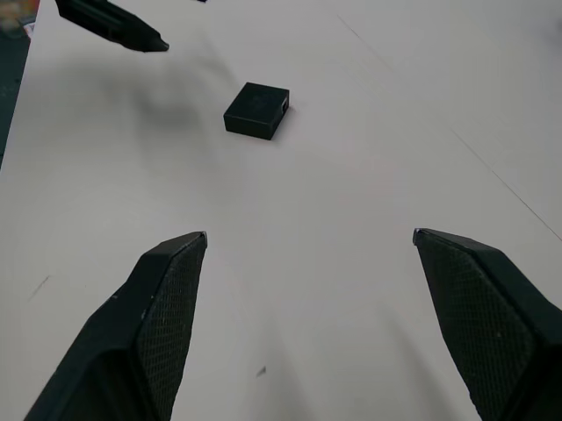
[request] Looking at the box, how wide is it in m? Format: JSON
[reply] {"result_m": 0.047}
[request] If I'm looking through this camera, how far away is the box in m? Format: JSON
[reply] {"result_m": 0.297}
